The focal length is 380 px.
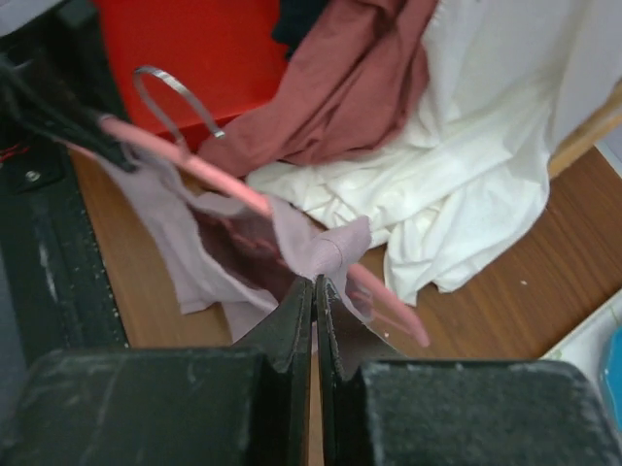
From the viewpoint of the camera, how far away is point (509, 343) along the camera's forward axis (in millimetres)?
466

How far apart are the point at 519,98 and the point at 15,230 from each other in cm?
63.9

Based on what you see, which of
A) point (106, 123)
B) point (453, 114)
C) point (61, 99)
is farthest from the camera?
point (453, 114)

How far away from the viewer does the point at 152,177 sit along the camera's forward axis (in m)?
0.31

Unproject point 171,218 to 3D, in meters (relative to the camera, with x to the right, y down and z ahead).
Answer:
(-0.125, -0.017, 0.324)

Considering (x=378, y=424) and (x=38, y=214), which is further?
(x=38, y=214)

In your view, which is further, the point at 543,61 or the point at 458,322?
the point at 458,322

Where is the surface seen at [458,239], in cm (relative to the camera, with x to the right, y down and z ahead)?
(17.2, 0.0, 47.1)

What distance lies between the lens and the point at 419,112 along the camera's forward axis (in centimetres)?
42.8

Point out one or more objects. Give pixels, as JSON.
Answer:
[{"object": "thin metal hook", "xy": [167, 78]}]

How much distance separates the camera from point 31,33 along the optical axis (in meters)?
0.20

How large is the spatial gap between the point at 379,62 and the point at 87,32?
0.937 ft

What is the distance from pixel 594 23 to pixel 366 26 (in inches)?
8.18

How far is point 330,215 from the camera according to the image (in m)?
0.48

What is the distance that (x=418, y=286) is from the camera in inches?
18.15

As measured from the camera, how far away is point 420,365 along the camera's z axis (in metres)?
0.03

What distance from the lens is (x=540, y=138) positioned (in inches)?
16.81

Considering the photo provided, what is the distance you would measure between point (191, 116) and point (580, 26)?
1.355 feet
